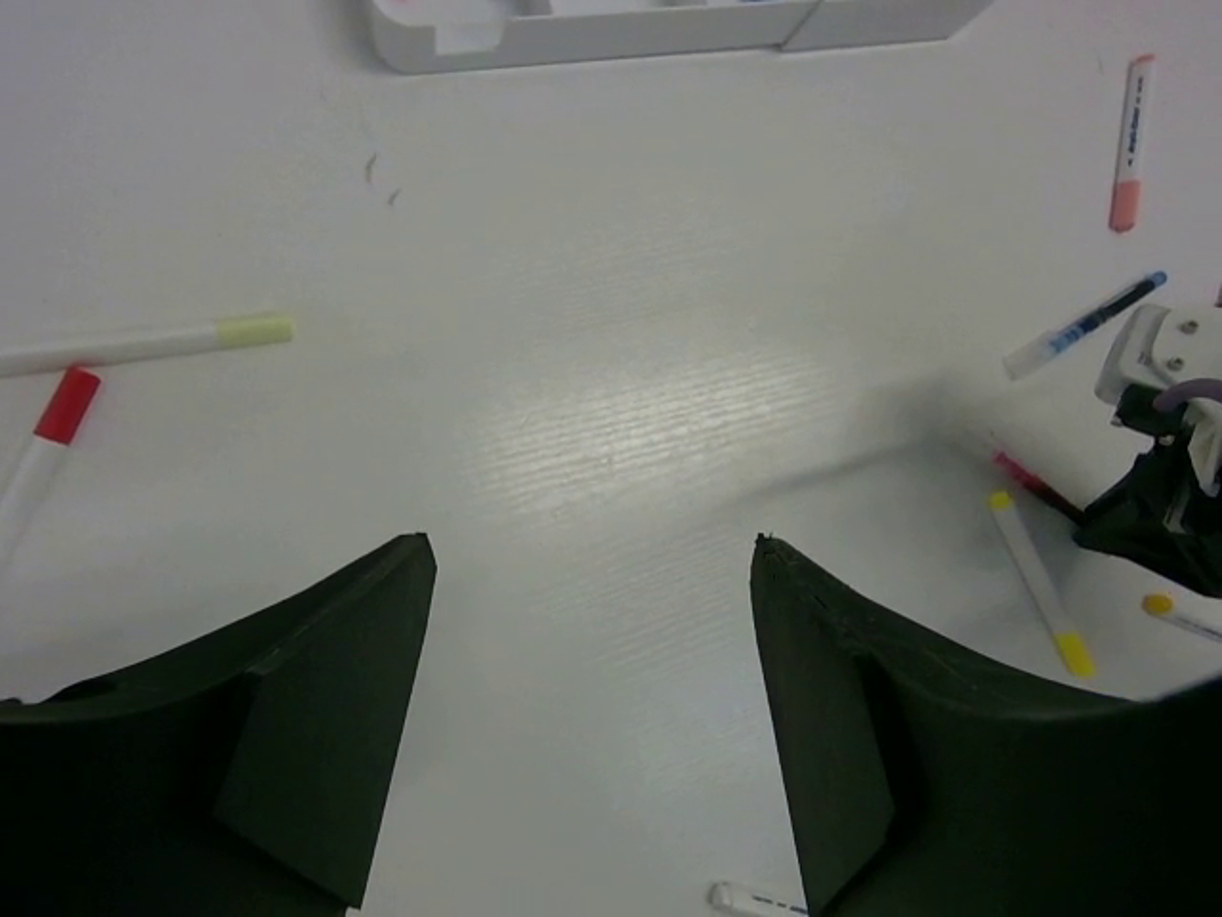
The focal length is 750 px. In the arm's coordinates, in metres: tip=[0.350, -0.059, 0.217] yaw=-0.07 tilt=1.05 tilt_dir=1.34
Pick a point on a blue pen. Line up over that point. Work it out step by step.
Blue pen: pixel (1033, 354)
Spot straight below the gripper: (480, 566)
Gap right in the picture ≈ 0.330 m
Gap up in the picture ≈ 0.125 m
Picture right, in the arm's axes = (cos(yaw), sin(yaw)) = (cos(-0.07), sin(-0.07)) = (0.998, -0.070)
Picture up, in the arm's axes = (-sin(yaw), cos(yaw)) = (0.070, 0.998)
Move = gap right * picture right + gap up * picture up = 0.330 * (0.998, -0.070) + 0.125 * (0.070, 0.998) = (0.338, 0.102) m
Goal = tip + move = (0.350, -0.059) + (0.338, 0.102) = (0.688, 0.043) m
Length of the move = sqrt(0.338^2 + 0.102^2) = 0.353 m
Lined up already (within 0.02 m)? 0.353 >= 0.02, so no
